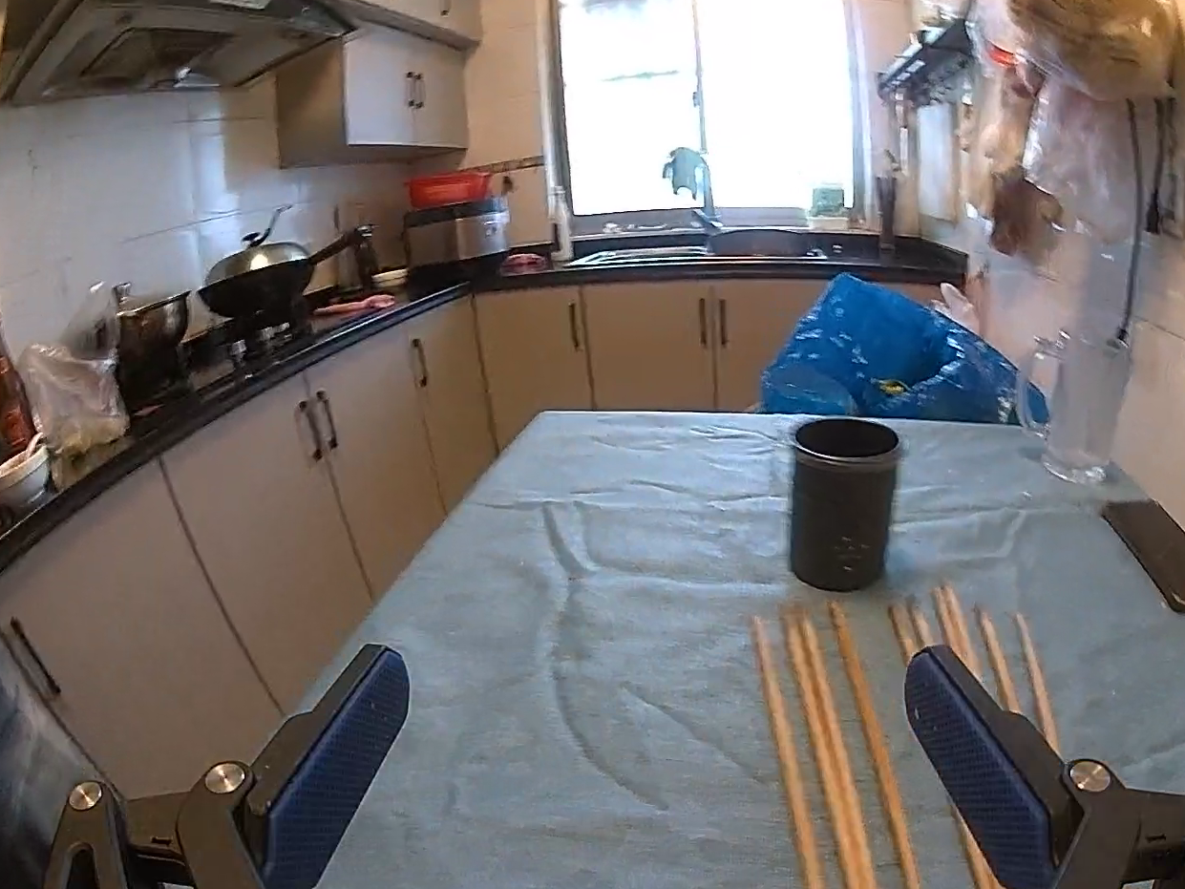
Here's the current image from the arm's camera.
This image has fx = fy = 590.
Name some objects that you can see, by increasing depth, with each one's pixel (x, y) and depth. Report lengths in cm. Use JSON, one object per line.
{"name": "black cylindrical cup", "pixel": [844, 476], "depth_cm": 35.6}
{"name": "clear glass pitcher", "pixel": [1086, 402], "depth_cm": 48.2}
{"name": "hanging plastic bag", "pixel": [1080, 151], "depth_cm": 57.2}
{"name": "blue plastic bag", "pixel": [866, 349], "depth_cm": 90.1}
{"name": "hanging plastic bag", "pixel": [1025, 221], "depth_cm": 93.1}
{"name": "silver rice cooker", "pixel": [478, 228], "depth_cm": 156.3}

